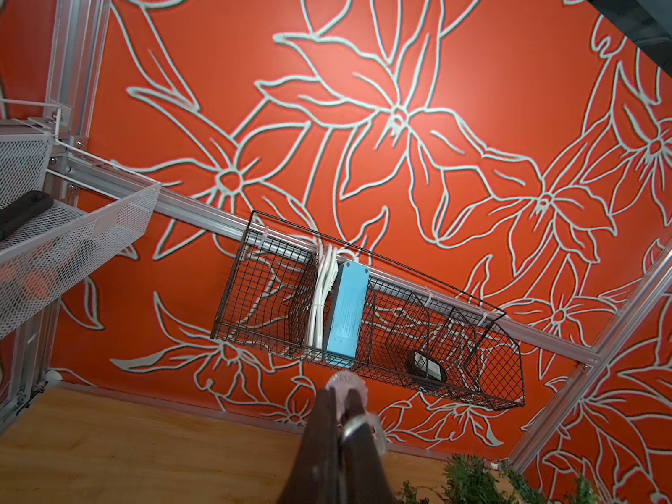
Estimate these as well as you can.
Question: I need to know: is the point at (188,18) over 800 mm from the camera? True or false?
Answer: false

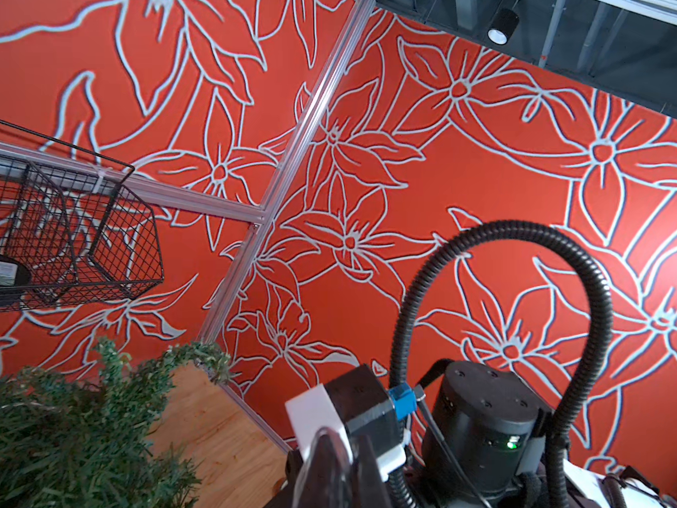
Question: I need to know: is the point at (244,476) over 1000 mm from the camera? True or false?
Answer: false

